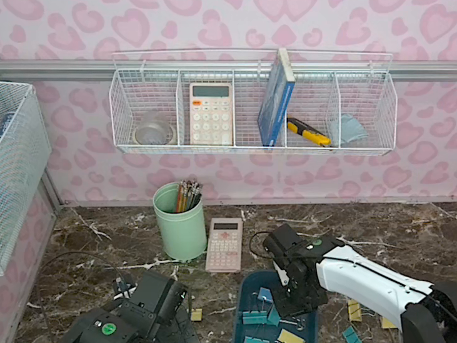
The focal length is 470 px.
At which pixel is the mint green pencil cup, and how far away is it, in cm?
(182, 235), 109.7 cm
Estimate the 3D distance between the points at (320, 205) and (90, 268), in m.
0.593
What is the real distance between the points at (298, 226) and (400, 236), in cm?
25.3
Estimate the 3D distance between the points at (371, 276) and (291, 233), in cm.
21.1
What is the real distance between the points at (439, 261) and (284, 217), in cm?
39.0
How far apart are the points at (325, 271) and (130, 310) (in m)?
0.293
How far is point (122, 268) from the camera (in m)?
1.105
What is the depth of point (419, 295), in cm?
60.0
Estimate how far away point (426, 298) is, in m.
0.596
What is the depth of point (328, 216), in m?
1.204
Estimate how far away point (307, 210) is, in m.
1.220
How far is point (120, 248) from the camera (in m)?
1.145
